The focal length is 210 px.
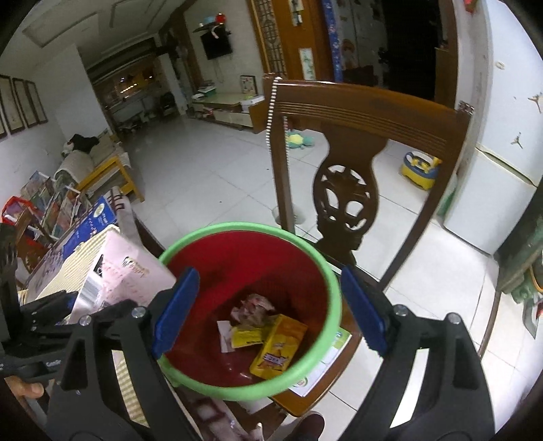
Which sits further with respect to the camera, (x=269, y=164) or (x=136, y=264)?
(x=269, y=164)

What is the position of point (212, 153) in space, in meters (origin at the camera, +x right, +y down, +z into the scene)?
(-0.656, -0.675, 2.274)

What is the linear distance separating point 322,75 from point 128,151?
3.782 metres

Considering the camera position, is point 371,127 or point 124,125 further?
point 124,125

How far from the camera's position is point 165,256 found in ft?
0.864

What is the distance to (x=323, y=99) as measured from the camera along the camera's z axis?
33.6 centimetres

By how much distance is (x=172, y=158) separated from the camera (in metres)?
2.490

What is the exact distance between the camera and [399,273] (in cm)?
91.9

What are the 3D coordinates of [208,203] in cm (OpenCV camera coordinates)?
(-50.0, -7.9, 165.7)

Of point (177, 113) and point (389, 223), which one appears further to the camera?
point (177, 113)

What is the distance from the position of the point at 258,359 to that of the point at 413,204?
1415 mm

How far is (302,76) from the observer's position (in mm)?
1786

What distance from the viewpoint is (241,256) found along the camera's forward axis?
0.332 metres

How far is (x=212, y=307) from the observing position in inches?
13.74

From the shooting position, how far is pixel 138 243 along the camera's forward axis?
16.76 inches

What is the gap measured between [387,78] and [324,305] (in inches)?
142.14

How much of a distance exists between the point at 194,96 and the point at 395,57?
3.435 metres

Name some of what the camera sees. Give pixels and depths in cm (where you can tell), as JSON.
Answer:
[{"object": "booklet", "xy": [322, 366], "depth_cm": 32.2}, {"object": "carved wooden chair", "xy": [345, 189], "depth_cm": 41.4}, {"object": "bin", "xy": [325, 271], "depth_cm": 23.1}, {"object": "white fridge", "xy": [502, 169]}]
